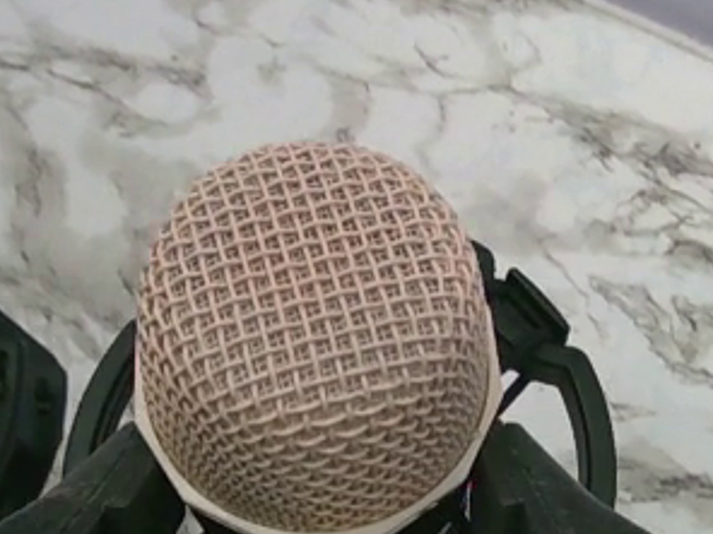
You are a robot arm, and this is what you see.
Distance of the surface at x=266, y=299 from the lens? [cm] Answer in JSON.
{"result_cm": 10.5}

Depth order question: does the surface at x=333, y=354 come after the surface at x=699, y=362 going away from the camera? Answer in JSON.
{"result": false}

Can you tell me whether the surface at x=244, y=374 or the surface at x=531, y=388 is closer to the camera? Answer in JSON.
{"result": "surface at x=244, y=374"}

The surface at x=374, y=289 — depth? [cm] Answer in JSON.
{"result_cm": 10.5}

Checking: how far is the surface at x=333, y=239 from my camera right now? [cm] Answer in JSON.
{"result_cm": 10.7}

